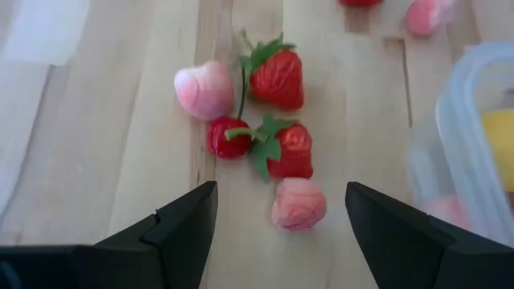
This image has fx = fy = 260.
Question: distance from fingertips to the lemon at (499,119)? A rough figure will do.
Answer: 12 cm

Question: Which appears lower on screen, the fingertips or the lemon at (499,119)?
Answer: the fingertips

